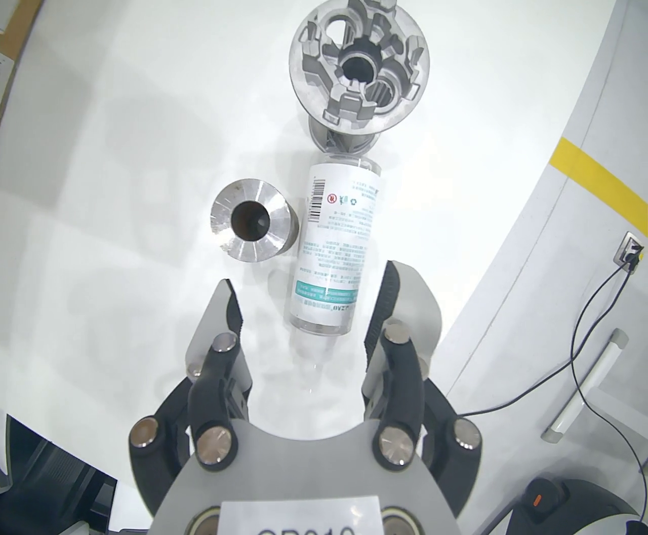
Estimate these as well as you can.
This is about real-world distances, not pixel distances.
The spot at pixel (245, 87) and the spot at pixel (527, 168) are 7.6 in apart.
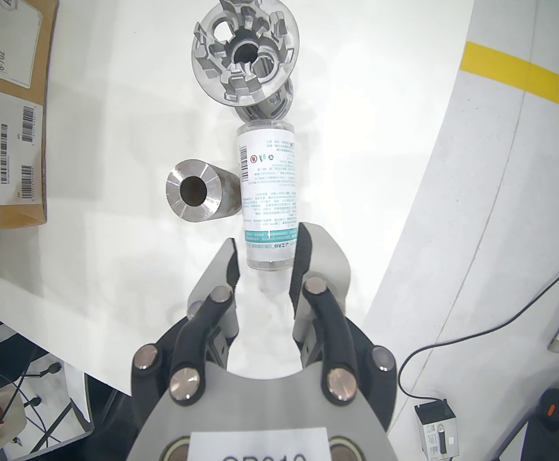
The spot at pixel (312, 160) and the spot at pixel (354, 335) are 4.9 in apart.
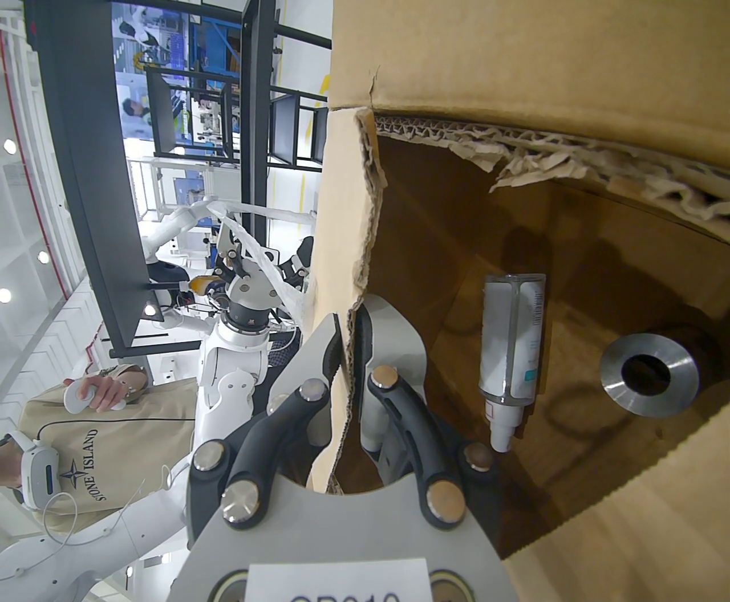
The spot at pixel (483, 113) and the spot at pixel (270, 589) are 4.4 in apart.
